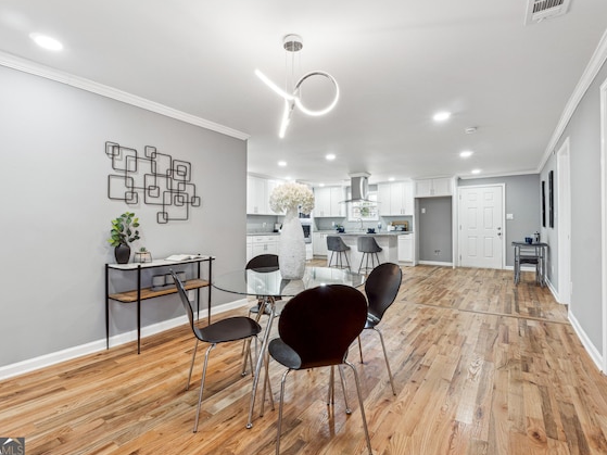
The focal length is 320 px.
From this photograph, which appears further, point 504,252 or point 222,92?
point 504,252

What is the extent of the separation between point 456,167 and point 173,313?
239 inches

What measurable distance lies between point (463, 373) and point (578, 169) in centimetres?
227

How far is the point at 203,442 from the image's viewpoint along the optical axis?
5.38 ft

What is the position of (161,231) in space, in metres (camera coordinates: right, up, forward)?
(-1.47, -0.04, 3.31)

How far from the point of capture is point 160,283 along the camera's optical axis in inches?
123

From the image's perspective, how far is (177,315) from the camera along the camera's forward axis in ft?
11.6

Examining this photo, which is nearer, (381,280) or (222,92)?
(381,280)

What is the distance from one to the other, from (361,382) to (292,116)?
109 inches

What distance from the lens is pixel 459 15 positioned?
1903mm

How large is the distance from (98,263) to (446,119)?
3.92m

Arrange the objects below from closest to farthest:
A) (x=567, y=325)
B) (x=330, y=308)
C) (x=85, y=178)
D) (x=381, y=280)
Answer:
1. (x=330, y=308)
2. (x=381, y=280)
3. (x=85, y=178)
4. (x=567, y=325)

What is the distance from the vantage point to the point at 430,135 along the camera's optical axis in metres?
4.37

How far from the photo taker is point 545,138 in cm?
451

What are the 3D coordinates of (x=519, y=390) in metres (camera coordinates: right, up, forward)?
(1.44, -1.09, 2.14)

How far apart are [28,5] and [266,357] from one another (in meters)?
2.46

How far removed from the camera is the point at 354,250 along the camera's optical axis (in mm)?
7083

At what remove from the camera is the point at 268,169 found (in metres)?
7.05

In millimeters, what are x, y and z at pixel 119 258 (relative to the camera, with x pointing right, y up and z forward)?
(-1632, -279, 2846)

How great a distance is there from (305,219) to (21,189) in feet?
23.8

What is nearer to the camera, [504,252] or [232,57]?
[232,57]

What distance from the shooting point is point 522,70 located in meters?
2.58

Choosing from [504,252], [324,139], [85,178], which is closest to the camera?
[85,178]
